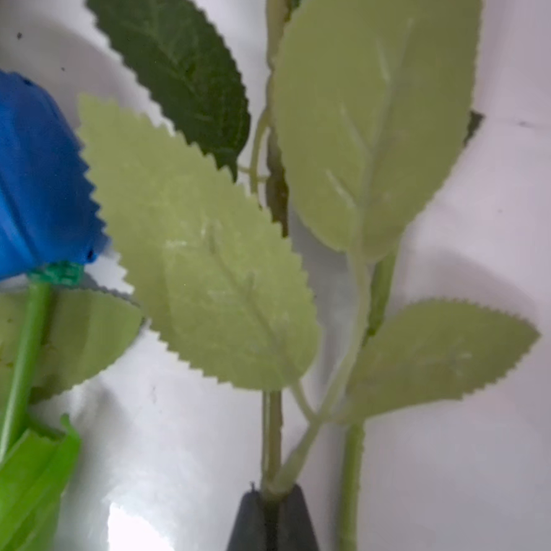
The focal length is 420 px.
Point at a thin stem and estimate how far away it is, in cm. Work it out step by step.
Location: (39, 288)
Endpoints: (3, 460), (43, 281)
Span in the image = √((43 − 3)² + (460 − 281)²) = 183 px
Actual span ≈ 4.0 cm
Distance = focal length × actual span ÷ span in the image = 420 × 4.0 ÷ 183 = 9.2 cm
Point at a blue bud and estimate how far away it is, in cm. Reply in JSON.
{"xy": [19, 221], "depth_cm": 8.1}
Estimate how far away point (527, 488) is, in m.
0.099
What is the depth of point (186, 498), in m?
0.105
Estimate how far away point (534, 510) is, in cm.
9.9
